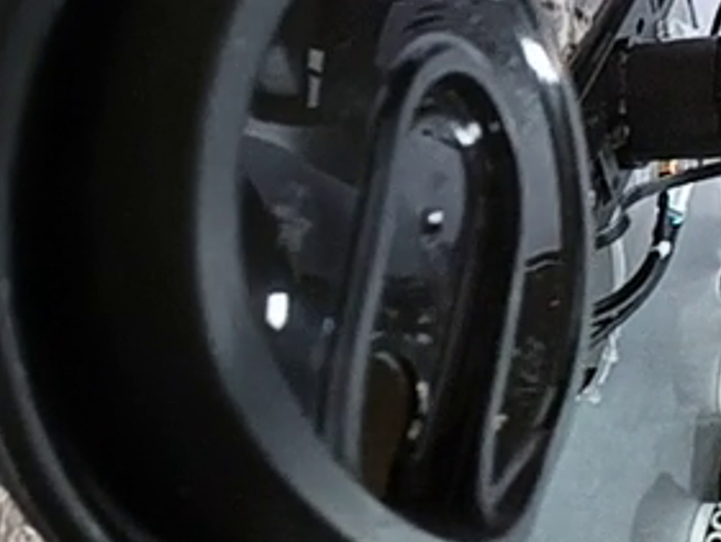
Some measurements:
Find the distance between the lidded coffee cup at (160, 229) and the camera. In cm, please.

5.9 cm

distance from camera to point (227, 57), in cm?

5.9 cm

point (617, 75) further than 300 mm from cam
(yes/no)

yes

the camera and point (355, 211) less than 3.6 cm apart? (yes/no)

no

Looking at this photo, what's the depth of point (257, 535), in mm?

67 mm

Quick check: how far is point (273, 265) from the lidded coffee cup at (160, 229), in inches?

0.4 in

